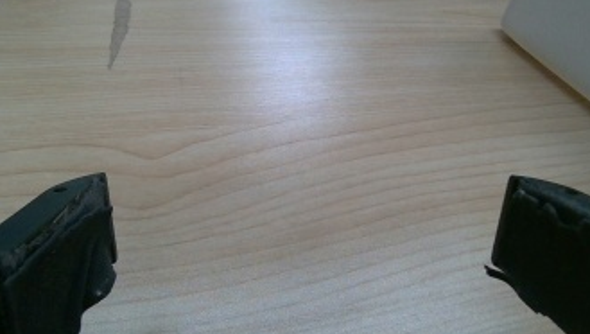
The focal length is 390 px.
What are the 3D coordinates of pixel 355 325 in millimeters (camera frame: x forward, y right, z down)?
(114, 18, 46)

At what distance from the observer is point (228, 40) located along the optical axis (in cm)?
21.2

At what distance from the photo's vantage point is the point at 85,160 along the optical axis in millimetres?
142

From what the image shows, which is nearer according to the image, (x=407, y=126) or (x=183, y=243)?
(x=183, y=243)

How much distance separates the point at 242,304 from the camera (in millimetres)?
113

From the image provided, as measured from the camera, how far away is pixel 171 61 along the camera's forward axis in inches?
7.55

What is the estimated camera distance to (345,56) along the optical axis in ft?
0.702

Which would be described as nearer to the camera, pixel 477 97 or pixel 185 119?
pixel 185 119

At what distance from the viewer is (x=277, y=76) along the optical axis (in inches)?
7.66

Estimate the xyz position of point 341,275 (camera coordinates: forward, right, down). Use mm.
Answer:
(124, 14, 35)

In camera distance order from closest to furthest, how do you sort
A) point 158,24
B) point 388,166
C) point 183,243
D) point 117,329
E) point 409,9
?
point 117,329 → point 183,243 → point 388,166 → point 158,24 → point 409,9

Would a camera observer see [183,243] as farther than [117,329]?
Yes

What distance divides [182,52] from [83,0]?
82mm

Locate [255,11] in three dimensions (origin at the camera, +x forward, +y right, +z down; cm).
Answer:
(23.7, -2.4, -9.4)

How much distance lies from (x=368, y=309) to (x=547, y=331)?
0.178ft

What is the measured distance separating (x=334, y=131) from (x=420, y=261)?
0.215 ft

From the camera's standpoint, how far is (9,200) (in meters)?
0.126

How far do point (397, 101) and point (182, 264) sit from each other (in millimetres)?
127

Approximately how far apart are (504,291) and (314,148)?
8.3 cm

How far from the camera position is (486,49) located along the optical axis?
0.780 feet

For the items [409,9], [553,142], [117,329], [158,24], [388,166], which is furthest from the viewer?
[409,9]

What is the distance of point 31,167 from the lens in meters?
0.136
